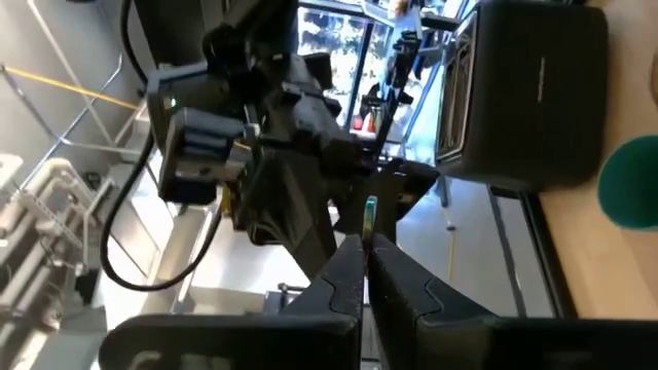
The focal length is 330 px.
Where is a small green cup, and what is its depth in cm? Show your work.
Location: (629, 174)
Endpoints: (627, 142), (627, 228)
Size in pixels = 228 - 142 = 86 px
Physical size ~ 7.3 cm
Depth = focal length * physical size / size in pixels = 330 * 7.3 / 86 = 28.0 cm
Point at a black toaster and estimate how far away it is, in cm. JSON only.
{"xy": [519, 137], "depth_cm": 40.9}
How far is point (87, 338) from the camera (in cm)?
291.8
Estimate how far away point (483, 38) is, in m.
0.416
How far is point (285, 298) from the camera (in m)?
3.113
